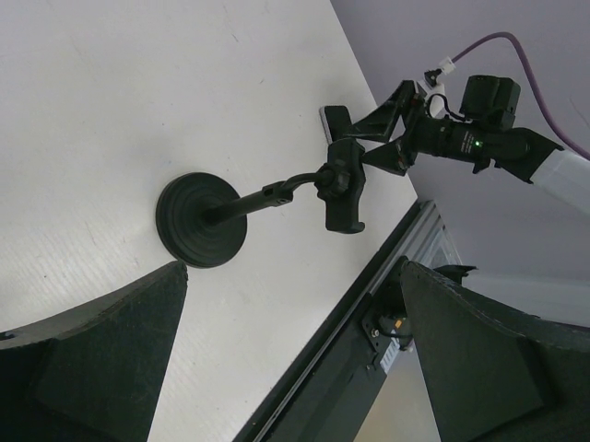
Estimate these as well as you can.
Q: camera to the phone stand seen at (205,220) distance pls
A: 0.412 m
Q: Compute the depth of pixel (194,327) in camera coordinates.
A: 0.400 m
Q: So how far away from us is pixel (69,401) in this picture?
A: 0.074 m
